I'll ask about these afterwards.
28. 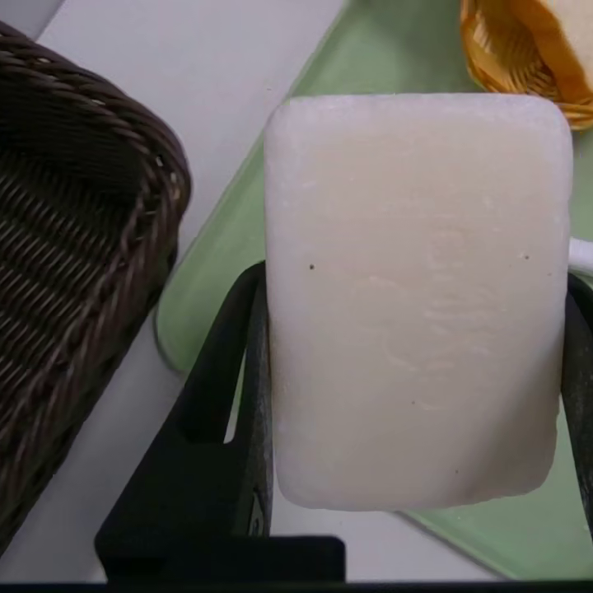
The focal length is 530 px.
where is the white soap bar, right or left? right
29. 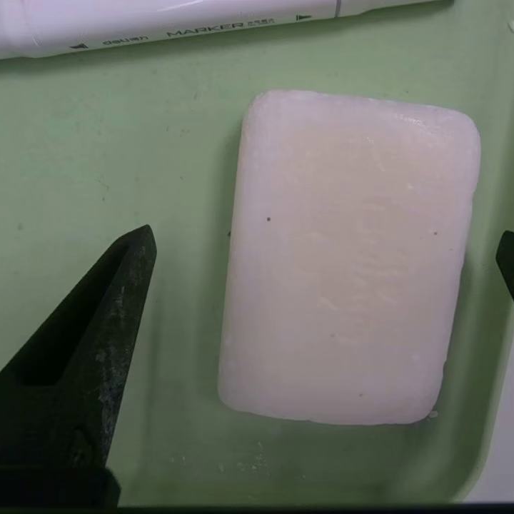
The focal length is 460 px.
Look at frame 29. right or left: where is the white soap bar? right
